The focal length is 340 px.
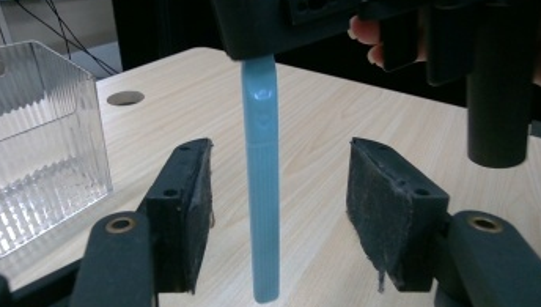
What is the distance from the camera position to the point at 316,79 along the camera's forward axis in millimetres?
538

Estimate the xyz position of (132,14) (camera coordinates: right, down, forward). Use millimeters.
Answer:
(-562, -565, 1343)

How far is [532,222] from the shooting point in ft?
0.97

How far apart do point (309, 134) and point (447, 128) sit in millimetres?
176

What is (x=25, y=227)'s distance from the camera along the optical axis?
0.23 metres

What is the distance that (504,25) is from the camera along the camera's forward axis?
6.00 inches

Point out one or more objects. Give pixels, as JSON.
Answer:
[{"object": "handle", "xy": [260, 147]}]

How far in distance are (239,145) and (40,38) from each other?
1.50m

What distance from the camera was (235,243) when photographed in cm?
25.6

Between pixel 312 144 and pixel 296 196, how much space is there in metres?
0.09

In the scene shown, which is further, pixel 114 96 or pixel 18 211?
pixel 114 96

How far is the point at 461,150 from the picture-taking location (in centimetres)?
38.5

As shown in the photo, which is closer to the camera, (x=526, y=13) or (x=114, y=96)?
(x=526, y=13)

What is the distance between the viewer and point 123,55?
4.667 ft

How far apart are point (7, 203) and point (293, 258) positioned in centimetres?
19.7

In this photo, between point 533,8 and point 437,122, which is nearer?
point 533,8

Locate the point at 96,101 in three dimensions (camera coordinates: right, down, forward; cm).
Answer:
(-12.8, -3.8, 24.4)

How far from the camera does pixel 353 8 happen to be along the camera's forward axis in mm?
104
